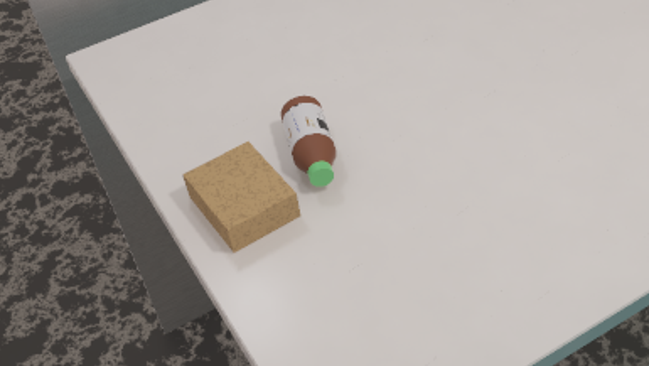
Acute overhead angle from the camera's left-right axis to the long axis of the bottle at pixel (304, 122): 77 degrees
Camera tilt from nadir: 45 degrees
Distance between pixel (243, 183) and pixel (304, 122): 11.3 centimeters
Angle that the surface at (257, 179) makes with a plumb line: 90 degrees
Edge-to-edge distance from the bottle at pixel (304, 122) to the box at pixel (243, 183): 2.9 centimeters
